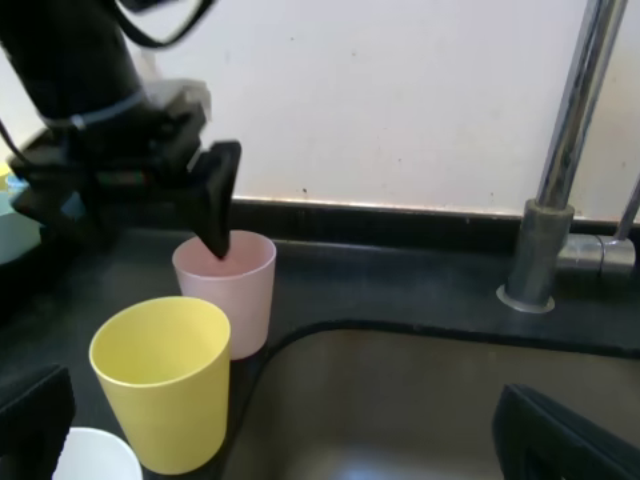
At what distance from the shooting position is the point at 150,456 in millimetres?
237

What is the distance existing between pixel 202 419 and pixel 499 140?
0.398 metres

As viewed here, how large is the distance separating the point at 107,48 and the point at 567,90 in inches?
12.11

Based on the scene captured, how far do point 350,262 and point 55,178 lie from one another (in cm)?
30.2

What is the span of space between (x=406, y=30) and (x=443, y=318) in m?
0.278

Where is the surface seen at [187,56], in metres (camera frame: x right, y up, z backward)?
(-0.147, 0.203, -0.473)

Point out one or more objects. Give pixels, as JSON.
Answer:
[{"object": "yellow cup", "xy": [164, 380]}]

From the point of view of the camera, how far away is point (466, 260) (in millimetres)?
476

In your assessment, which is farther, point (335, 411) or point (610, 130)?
point (610, 130)

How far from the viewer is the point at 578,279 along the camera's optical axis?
444mm

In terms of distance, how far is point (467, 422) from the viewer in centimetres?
28.9

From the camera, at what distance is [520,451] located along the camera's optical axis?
91mm

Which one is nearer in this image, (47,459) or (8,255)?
(47,459)

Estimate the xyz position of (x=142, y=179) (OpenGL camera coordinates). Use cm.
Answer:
(-9.6, 3.3, -22.9)

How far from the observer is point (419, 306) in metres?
0.400

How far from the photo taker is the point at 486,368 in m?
0.334

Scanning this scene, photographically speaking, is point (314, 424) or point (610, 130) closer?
point (314, 424)

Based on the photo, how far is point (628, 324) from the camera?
0.383m
